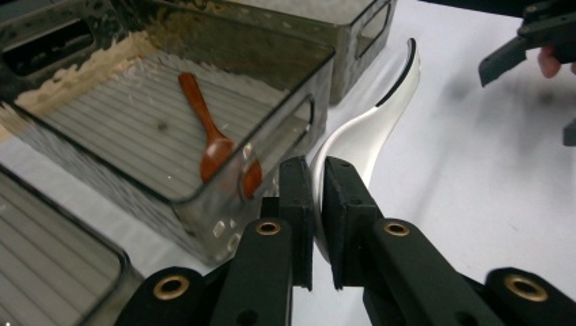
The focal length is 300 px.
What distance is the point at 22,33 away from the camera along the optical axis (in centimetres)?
25.8

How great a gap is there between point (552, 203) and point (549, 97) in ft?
0.449

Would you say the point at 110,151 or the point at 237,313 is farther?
the point at 110,151

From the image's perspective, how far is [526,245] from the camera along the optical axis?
0.626 feet

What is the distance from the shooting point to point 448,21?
0.391 metres

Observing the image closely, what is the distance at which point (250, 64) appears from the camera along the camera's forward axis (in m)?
0.263

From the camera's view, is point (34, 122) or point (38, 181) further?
point (38, 181)

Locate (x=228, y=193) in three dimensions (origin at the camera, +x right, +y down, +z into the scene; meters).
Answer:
(-0.031, 0.016, 0.154)

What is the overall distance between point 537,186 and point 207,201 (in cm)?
23.9

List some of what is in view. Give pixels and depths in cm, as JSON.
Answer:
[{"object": "brown wooden spoon", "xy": [211, 139], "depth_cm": 24.6}, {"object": "white spoon", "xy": [370, 125], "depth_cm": 13.8}]

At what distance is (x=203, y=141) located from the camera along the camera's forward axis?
0.837 ft

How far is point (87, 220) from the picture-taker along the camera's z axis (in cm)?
20.7

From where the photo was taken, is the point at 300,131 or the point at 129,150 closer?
the point at 300,131

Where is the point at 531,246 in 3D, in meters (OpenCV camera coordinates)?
(0.159, 0.054, 0.190)

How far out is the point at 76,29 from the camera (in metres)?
0.289

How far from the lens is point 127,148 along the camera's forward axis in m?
0.251

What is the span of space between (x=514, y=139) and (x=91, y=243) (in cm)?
33.8

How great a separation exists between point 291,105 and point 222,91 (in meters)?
0.148
